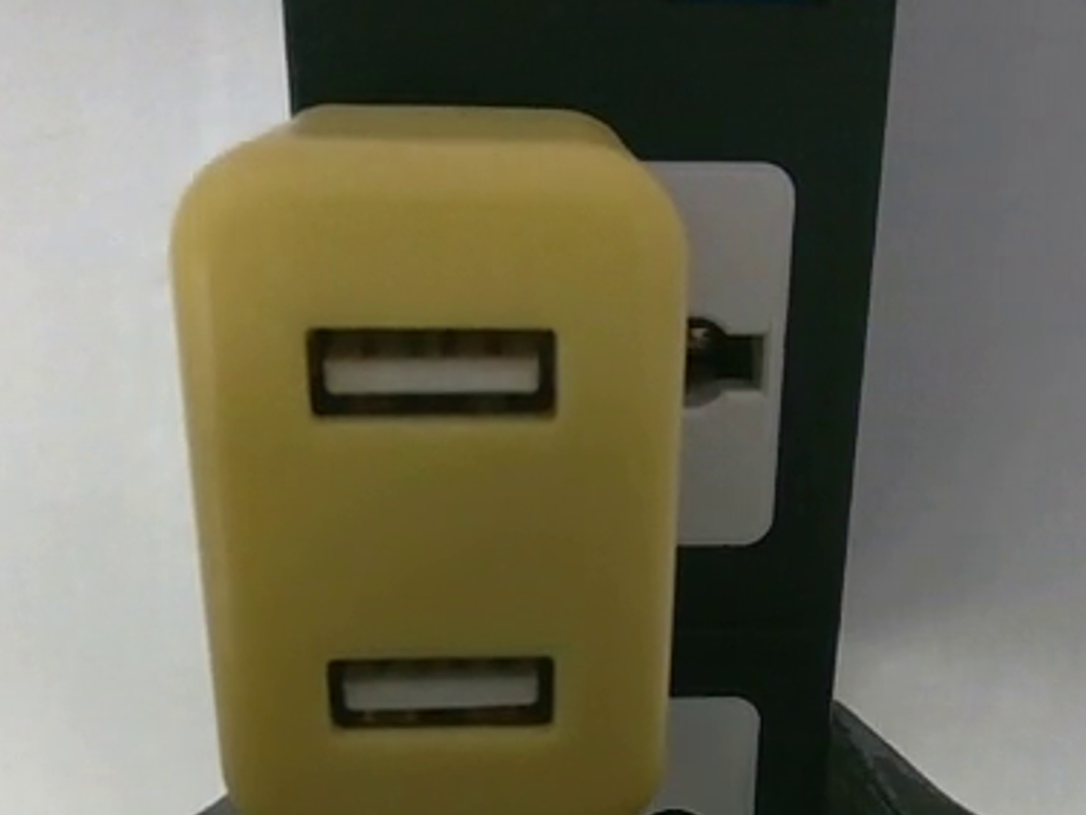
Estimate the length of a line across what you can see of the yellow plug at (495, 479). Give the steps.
Real size ~ 3.1 cm
Edges: (197, 479), (675, 479)
Size in the image = 675 - 197 = 478 px
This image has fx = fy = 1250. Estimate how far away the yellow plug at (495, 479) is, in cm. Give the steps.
Depth = focal length * real size / size in the image = 1250 * 3.1 / 478 = 8.1 cm
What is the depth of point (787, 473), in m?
0.11
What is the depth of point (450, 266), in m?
0.07
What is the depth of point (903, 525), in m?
0.16
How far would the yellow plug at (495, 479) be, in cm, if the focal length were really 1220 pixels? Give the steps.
Depth = focal length * real size / size in the image = 1220 * 3.1 / 478 = 7.9 cm
